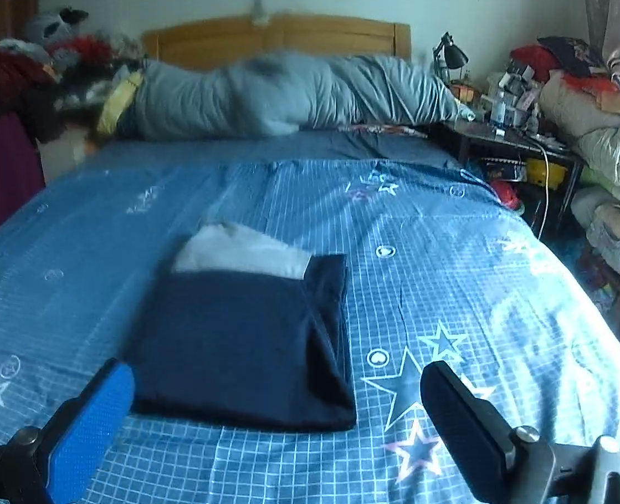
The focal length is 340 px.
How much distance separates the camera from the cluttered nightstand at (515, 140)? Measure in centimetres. around 117.7 cm
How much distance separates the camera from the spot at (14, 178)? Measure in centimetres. around 91.8 cm
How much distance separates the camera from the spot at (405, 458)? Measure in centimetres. around 29.3 cm
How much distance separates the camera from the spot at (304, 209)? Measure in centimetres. around 73.6 cm
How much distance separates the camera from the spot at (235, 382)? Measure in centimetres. around 33.2 cm
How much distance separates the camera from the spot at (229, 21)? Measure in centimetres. around 141.7 cm
